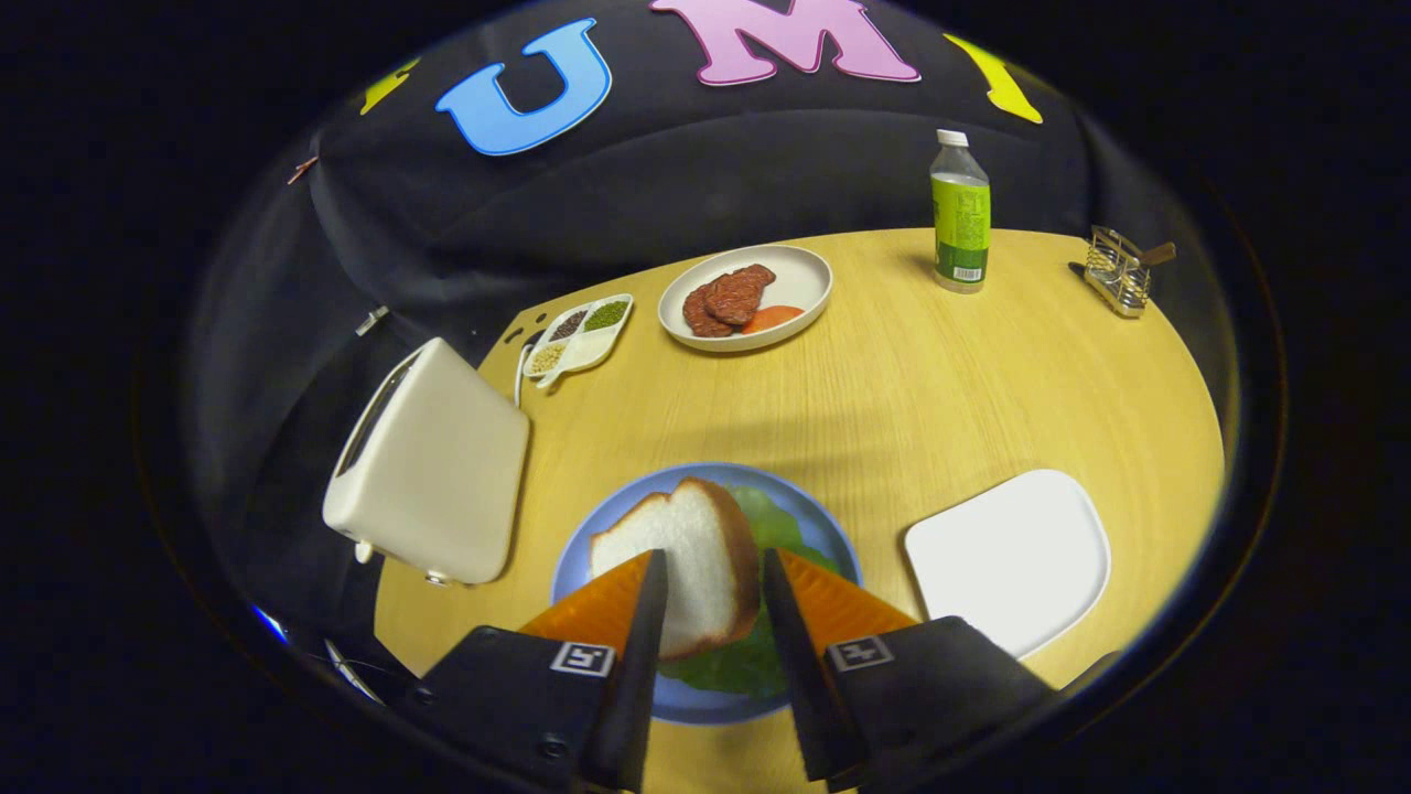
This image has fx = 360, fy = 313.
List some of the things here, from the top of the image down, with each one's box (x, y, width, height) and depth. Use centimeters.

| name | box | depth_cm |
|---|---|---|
| green labeled bottle | [930, 129, 61, 164] | 21.0 |
| white divided dish | [658, 244, 175, 108] | 40.9 |
| brown meat slice | [704, 264, 71, 61] | 38.4 |
| brown meat slice | [683, 276, 53, 61] | 40.5 |
| white divided dish | [523, 293, 110, 95] | 44.1 |

